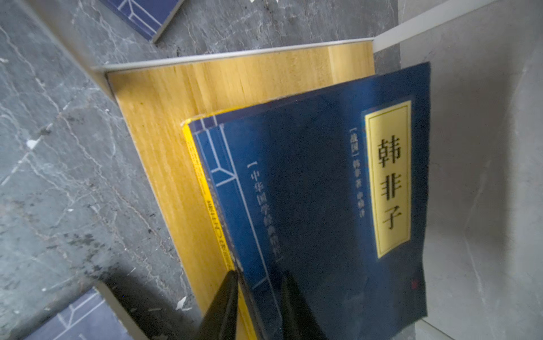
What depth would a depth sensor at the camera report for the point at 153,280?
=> The camera is 13.0 cm from the point at 153,280.
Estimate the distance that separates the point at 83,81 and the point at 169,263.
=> Estimated: 11.7 cm.
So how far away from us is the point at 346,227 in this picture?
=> 11.1 cm, roughly.
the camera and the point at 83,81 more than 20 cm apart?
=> No
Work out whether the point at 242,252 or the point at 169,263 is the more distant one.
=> The more distant is the point at 169,263.
